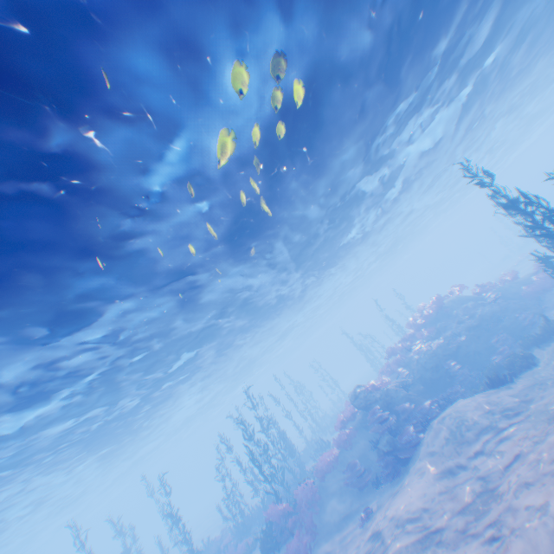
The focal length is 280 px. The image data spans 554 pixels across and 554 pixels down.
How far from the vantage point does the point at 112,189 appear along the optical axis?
7141 millimetres

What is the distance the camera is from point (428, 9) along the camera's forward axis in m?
9.31

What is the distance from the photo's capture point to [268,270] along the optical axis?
59.8 feet

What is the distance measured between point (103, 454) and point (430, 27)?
3994 cm

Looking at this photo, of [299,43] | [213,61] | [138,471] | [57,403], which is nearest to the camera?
[213,61]

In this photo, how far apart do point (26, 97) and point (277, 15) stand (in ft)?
18.1

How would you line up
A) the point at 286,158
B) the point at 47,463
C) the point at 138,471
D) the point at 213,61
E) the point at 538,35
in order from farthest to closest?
the point at 138,471 → the point at 47,463 → the point at 538,35 → the point at 286,158 → the point at 213,61

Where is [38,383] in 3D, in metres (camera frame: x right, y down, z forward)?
(-10.02, 4.45, 11.63)

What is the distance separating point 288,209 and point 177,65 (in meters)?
8.36

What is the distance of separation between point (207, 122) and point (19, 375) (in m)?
11.5

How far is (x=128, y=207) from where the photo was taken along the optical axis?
7.86 m

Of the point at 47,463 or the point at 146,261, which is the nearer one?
the point at 146,261

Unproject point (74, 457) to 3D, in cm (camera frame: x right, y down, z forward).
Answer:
(-1670, 1491, 2289)

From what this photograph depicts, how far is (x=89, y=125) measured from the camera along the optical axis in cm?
576

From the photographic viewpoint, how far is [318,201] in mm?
15047

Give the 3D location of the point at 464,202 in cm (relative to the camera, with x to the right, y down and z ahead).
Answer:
(3979, -1571, 5881)

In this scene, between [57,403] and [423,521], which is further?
[57,403]

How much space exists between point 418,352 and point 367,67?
1649cm

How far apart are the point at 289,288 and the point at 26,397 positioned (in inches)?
706

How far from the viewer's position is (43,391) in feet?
40.6

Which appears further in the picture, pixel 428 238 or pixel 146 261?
pixel 428 238

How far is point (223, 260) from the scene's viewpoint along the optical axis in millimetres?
13570

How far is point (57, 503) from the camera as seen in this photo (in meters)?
32.4
